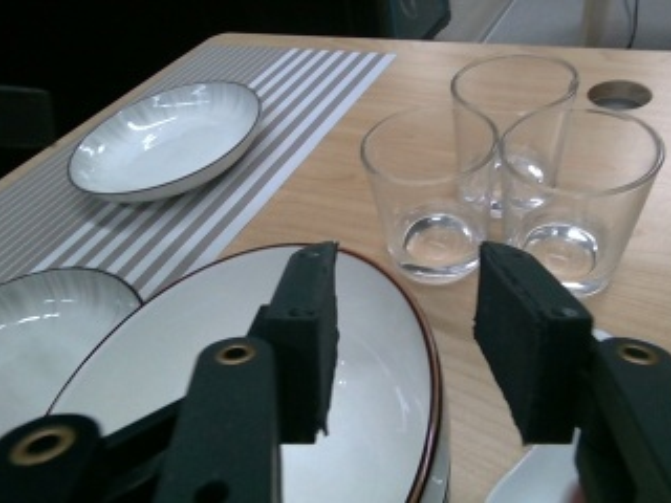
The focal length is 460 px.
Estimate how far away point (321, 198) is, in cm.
36.1
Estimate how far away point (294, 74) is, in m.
0.523
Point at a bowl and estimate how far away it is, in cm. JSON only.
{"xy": [11, 340], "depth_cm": 28.3}
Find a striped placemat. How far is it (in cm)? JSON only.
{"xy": [45, 227], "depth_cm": 40.1}
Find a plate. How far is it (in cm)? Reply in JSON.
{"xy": [166, 145], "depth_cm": 46.1}
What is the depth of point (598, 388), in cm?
6.6
